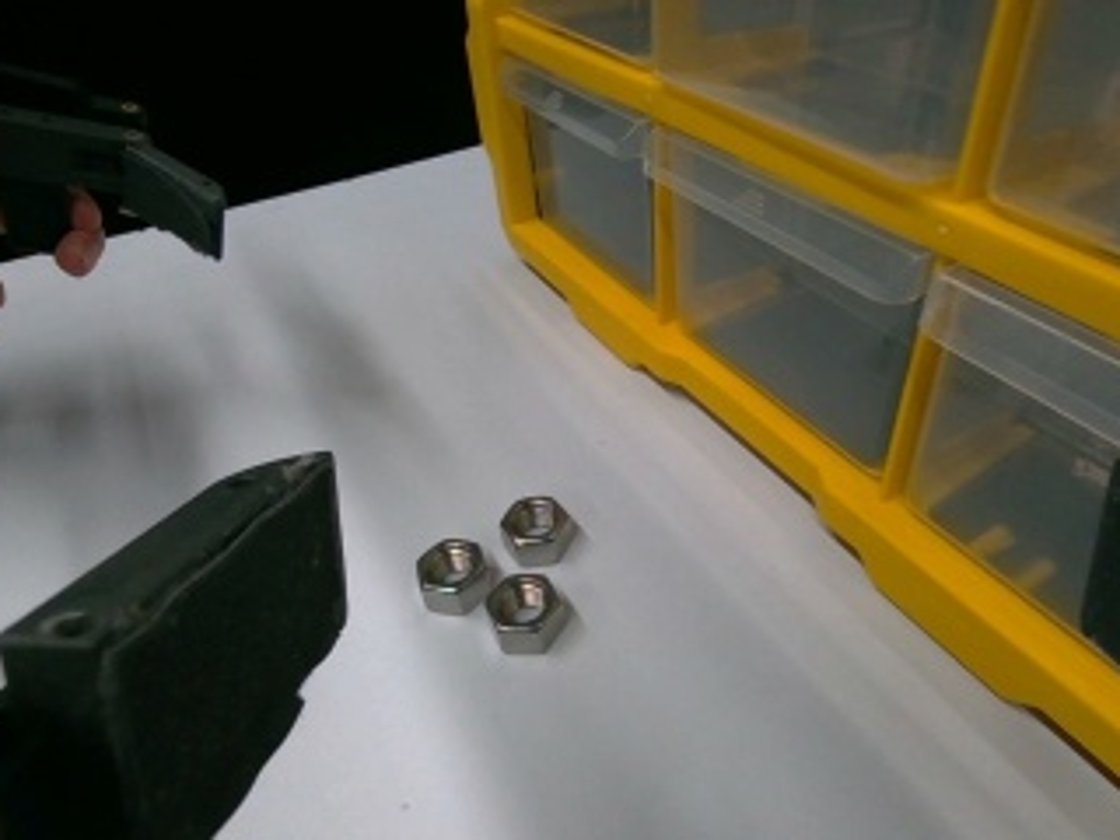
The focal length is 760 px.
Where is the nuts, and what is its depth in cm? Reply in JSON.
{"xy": [523, 614], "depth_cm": 23.3}
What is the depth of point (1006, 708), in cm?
20.4
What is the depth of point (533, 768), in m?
0.20
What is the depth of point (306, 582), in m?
0.07
